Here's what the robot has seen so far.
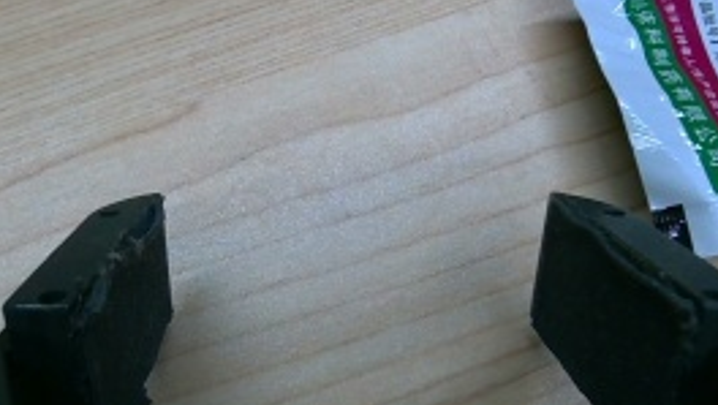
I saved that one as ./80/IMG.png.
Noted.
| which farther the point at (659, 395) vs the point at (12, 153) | The point at (12, 153). |
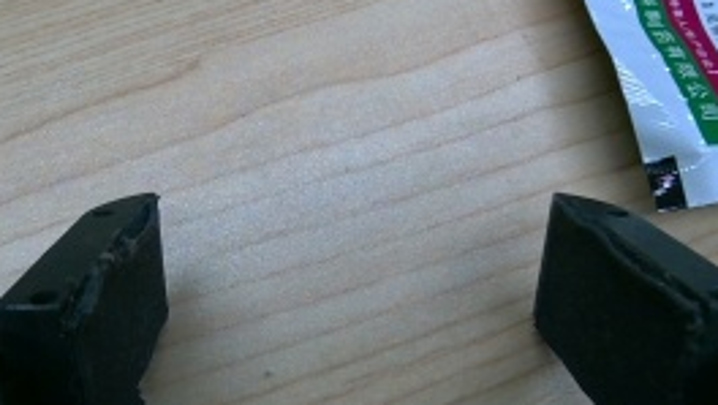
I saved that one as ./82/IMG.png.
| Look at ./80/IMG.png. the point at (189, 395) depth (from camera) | 4 inches. |
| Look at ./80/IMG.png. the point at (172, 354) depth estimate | 4 inches. |
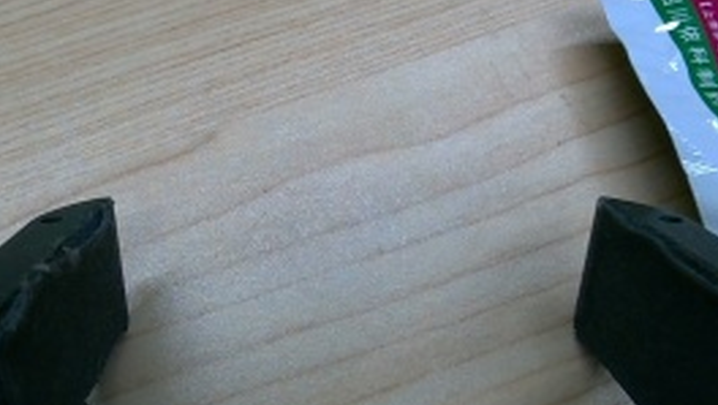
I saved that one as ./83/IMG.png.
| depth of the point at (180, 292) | 4 inches. |
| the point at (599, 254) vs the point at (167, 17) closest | The point at (599, 254). |
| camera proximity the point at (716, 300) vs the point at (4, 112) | The point at (716, 300). |
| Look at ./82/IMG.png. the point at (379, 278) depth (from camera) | 4 inches. |
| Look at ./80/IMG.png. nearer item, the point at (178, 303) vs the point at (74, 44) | The point at (178, 303). |
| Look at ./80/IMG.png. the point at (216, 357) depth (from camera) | 4 inches. |
